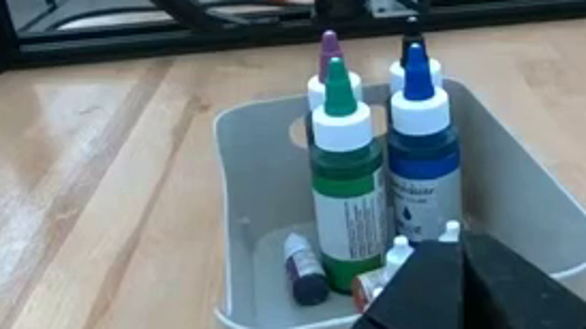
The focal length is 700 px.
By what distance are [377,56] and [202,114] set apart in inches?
7.19

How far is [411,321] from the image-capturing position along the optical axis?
0.239 feet

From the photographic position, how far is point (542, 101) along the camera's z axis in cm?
53.1

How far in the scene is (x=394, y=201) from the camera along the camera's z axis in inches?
13.50

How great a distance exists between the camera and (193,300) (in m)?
0.376

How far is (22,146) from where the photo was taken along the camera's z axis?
0.586 metres

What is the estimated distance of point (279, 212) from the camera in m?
0.413

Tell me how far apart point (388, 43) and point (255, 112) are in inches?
13.64

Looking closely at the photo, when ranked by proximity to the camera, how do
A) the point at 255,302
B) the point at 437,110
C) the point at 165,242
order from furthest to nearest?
the point at 165,242, the point at 255,302, the point at 437,110

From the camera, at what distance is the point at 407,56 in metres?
0.318

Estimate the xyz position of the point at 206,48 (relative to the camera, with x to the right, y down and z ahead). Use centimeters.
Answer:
(-8.8, -12.3, 74.0)

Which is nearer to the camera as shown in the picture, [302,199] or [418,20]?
[302,199]

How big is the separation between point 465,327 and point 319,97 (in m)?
0.258

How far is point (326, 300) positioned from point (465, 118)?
11.8cm

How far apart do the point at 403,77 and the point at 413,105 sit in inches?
1.12

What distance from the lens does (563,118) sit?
500mm

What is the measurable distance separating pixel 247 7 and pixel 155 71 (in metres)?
0.160

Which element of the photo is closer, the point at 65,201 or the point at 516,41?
the point at 65,201

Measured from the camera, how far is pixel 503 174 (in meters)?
0.321

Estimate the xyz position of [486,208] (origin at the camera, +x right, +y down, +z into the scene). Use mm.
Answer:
(101, 23, 352)

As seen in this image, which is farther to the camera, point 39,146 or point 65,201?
point 39,146

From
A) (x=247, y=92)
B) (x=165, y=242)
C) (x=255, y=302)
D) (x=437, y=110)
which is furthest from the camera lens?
(x=247, y=92)

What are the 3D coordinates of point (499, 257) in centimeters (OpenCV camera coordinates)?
(2.8, 1.2, 9.0)
